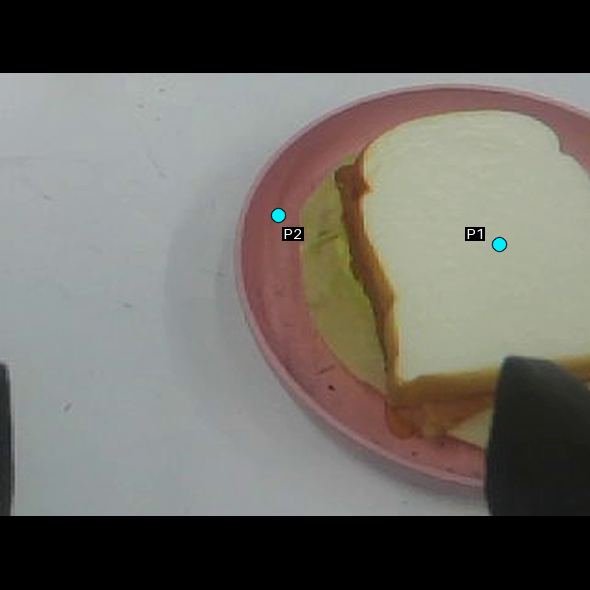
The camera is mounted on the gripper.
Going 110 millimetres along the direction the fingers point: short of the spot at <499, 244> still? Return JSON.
{"value": true}

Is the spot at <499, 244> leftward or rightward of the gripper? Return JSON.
{"value": "right"}

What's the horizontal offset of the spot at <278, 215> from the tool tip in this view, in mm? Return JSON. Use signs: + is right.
{"right_mm": 20}

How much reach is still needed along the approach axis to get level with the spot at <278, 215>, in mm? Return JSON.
{"value_mm": 299}

